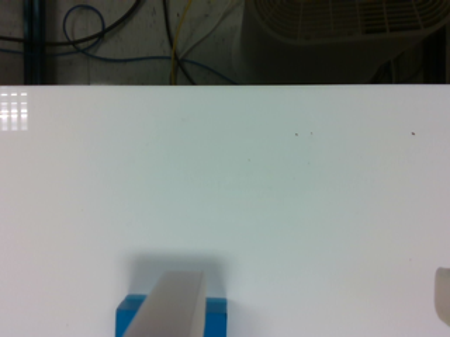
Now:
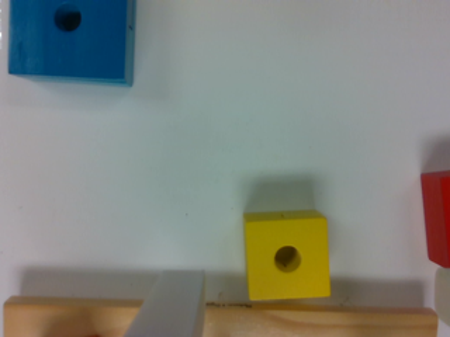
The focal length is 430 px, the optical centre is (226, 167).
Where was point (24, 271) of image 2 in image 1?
out of view
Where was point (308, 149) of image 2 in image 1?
out of view
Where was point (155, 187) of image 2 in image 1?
out of view
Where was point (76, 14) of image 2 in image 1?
out of view
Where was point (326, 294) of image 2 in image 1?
out of view
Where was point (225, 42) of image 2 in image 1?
out of view
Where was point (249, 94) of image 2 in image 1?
out of view
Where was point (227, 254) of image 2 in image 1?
out of view
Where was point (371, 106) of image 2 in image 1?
out of view
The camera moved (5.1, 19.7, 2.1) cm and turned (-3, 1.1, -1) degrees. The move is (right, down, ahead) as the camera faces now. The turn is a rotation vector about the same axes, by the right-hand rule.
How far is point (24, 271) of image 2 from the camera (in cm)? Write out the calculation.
In image 1: out of view, so can't triangulate
Depth ≈ 29.3 cm
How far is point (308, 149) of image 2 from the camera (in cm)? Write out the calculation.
In image 1: out of view, so can't triangulate
Depth ≈ 29.1 cm
